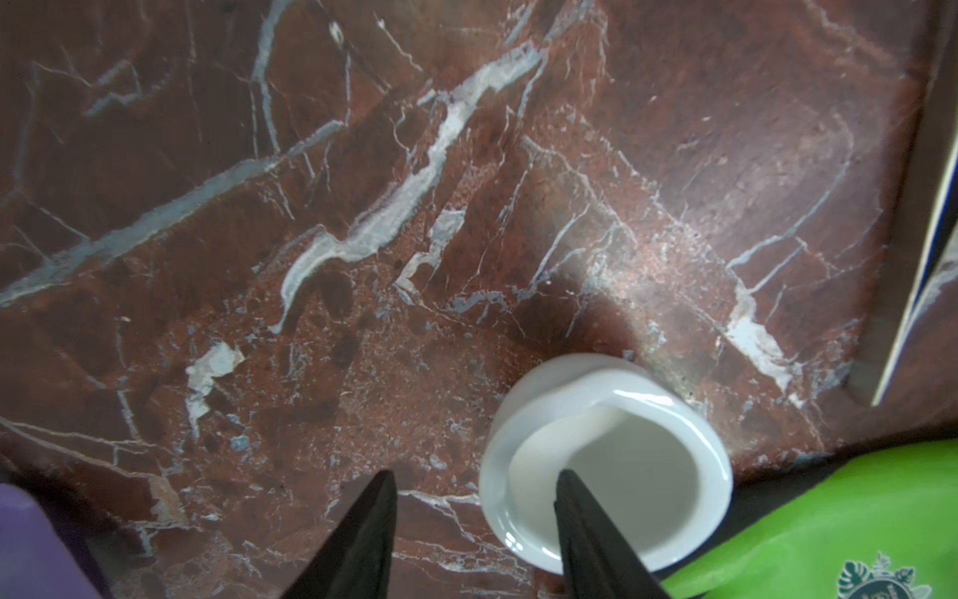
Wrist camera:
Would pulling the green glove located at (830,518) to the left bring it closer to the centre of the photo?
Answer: yes
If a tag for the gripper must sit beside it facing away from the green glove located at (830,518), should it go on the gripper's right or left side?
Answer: left
